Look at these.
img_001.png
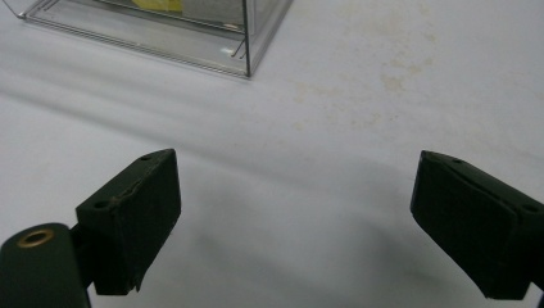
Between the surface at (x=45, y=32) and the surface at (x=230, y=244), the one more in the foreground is the surface at (x=230, y=244).
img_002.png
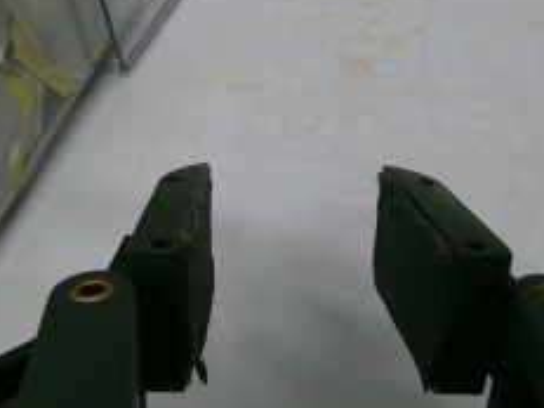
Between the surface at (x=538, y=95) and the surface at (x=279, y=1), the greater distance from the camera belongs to the surface at (x=279, y=1).
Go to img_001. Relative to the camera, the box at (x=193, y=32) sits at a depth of 16.9 centimetres.
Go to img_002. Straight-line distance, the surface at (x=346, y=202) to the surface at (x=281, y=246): 2.3 centimetres.
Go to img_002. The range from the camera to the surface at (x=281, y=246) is 13.4 centimetres.
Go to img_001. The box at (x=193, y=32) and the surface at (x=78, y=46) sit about 6.7 centimetres from each other.
